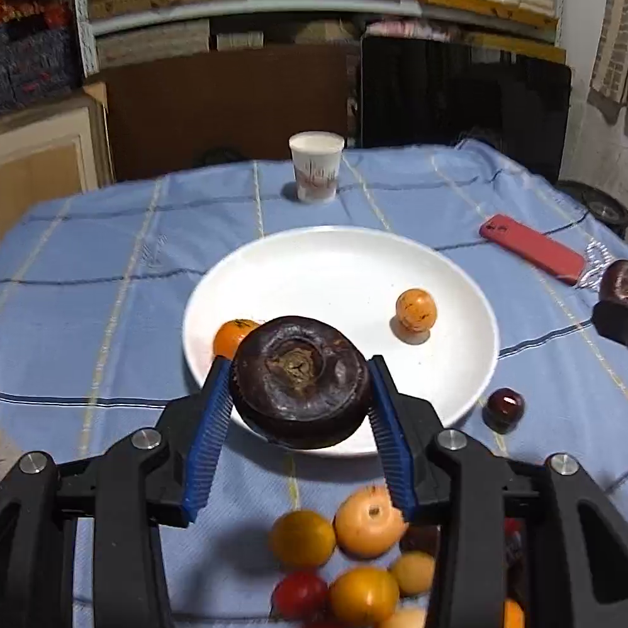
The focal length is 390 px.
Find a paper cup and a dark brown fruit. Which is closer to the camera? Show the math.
Paper cup: at (315, 153), depth ≈ 47.1 cm
Dark brown fruit: at (301, 380), depth ≈ 10.2 cm
Comparison: 10.2 < 47.1
Answer: dark brown fruit
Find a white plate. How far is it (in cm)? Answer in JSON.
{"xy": [336, 275], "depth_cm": 38.7}
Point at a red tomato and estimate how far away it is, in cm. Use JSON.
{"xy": [301, 593], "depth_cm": 15.1}
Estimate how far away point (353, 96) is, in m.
1.243
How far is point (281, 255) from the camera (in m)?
0.389
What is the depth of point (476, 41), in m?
1.178
